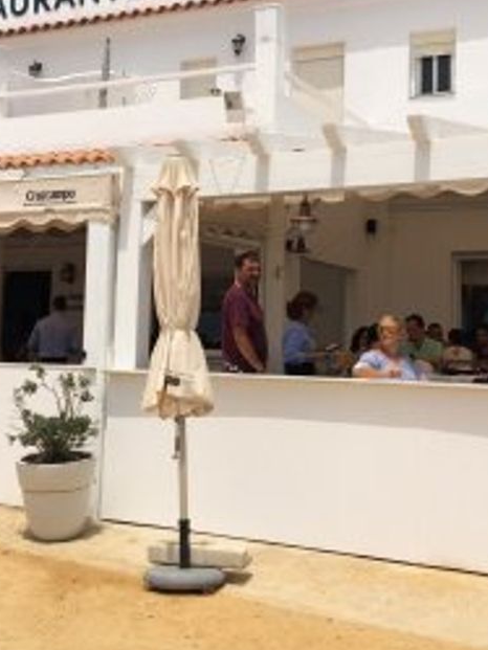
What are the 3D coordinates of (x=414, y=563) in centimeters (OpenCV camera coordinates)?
(139, 194, 923)

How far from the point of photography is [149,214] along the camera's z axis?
35.4 ft

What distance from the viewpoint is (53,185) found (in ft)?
36.7

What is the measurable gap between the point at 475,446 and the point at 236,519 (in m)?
2.33

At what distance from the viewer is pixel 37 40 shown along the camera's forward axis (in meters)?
19.5

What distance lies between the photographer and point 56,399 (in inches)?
425

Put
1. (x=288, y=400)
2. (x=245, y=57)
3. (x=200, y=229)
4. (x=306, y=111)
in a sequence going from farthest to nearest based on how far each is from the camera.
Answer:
(x=245, y=57)
(x=306, y=111)
(x=200, y=229)
(x=288, y=400)

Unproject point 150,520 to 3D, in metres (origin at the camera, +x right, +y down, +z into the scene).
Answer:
(-0.88, 1.82, 10.48)

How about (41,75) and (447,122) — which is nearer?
(447,122)

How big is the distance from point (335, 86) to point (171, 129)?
370cm

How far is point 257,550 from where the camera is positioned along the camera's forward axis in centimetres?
970

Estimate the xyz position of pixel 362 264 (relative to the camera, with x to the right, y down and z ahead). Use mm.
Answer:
(1721, -883, 15966)

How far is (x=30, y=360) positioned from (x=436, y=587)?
5996 mm

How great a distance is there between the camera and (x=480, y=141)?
9.05 m

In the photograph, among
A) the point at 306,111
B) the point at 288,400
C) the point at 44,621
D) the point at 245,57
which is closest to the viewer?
the point at 44,621

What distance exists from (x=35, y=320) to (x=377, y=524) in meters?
11.2

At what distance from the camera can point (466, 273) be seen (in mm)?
16038

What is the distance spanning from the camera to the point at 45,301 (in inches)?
758

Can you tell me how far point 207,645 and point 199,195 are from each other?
4.45m

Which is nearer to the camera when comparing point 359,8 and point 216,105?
point 216,105

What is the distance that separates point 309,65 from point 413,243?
3.38m

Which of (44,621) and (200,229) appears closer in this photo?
(44,621)

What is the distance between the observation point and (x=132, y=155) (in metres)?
10.7
